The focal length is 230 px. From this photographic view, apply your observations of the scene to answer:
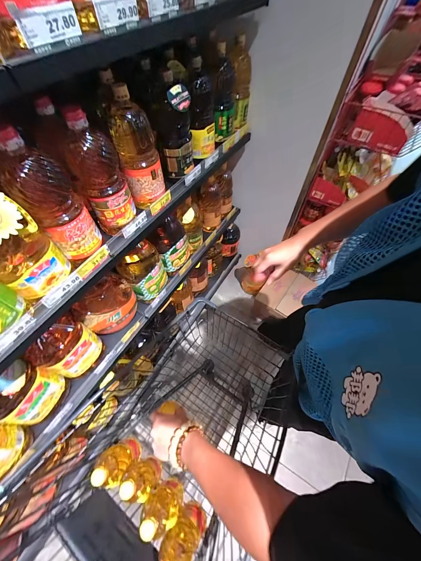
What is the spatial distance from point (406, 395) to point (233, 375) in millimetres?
780

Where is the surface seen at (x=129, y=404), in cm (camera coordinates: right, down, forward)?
(-37.1, 56.7, 104.7)

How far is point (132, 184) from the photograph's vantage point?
62.8cm

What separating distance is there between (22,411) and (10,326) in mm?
327

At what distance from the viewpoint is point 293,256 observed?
535 millimetres

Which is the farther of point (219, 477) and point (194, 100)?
point (194, 100)

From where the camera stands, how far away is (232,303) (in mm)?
1527

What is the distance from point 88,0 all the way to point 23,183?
293 millimetres

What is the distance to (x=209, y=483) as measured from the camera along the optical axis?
35.6cm

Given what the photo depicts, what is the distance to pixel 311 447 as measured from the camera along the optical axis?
3.593 ft

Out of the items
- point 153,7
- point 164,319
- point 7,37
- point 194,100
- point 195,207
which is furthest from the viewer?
point 164,319

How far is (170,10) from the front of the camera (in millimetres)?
440

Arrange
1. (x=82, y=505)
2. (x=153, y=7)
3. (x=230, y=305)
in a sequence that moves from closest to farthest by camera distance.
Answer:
(x=153, y=7), (x=82, y=505), (x=230, y=305)

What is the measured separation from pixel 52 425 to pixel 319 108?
6.573ft

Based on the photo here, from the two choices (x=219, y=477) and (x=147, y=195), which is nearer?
(x=219, y=477)

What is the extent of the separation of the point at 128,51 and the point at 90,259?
41.6 cm

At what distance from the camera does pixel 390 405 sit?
0.190 meters

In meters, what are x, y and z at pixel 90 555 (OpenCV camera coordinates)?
(-0.262, 0.600, 0.500)

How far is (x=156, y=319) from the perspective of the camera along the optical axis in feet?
3.571

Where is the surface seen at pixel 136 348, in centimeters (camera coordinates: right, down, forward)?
(-34.0, 30.9, 104.6)

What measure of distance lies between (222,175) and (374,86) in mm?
659

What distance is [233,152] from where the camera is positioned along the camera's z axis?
95.0 cm

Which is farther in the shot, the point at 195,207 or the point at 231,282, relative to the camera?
the point at 231,282
